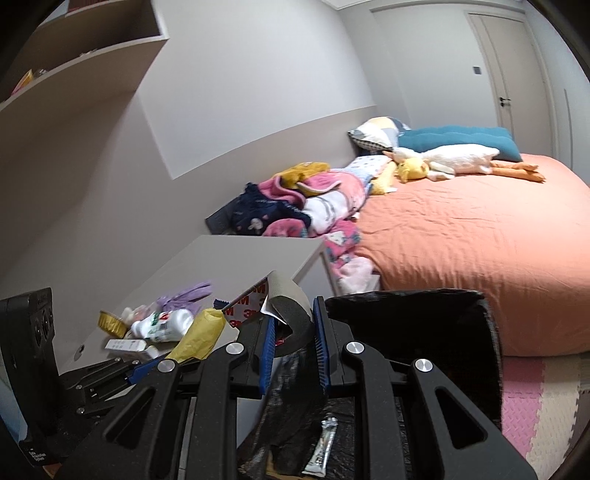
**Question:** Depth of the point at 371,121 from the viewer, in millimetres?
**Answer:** 1698 millimeters

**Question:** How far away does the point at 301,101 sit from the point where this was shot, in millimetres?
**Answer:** 1145 millimeters

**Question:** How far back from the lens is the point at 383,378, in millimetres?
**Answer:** 59 millimeters

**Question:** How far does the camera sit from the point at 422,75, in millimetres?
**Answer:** 1706 millimeters

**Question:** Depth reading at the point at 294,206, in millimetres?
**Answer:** 710 millimeters

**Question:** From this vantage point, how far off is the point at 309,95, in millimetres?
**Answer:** 1198 millimeters

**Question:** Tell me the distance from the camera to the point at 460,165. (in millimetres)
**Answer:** 1048 millimeters

